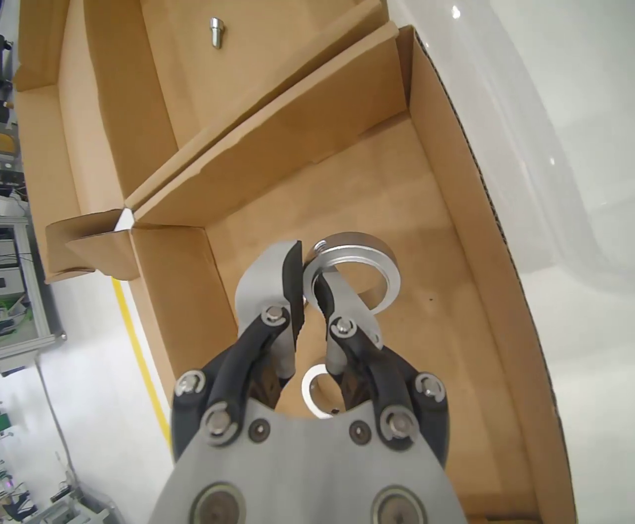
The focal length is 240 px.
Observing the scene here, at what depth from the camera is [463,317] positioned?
147 millimetres

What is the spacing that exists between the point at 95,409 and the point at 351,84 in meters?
2.99

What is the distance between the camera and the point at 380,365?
0.07 meters

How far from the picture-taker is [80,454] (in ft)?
7.70

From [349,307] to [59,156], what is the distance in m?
0.47

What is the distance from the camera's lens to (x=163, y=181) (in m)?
0.16

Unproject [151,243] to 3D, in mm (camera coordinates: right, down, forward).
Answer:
(-132, -18, 194)

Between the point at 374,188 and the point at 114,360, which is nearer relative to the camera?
the point at 374,188

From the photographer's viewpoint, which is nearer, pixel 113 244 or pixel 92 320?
pixel 113 244

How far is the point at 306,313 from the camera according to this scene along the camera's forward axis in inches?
7.83

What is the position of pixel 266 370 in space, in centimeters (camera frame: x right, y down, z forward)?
(-1.5, 3.6, 8.1)

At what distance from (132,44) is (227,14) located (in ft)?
0.38

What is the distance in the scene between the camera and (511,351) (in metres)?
0.12

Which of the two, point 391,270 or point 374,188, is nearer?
point 391,270

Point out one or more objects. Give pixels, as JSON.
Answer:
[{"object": "metal collar ring", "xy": [368, 252]}, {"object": "smaller ring", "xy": [310, 391]}]

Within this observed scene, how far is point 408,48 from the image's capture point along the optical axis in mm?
100

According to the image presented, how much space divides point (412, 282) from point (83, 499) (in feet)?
15.06

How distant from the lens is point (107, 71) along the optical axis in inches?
7.80
